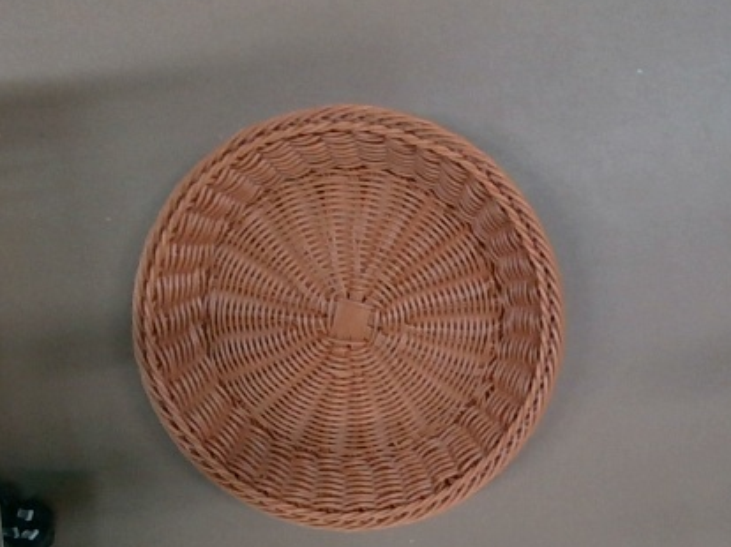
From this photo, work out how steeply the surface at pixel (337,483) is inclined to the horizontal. 56 deg
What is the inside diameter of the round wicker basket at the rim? 10.8 inches
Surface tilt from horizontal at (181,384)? 60 deg
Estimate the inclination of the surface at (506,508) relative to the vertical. 90 deg
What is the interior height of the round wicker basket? 1.8 inches
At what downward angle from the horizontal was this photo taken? 84 deg
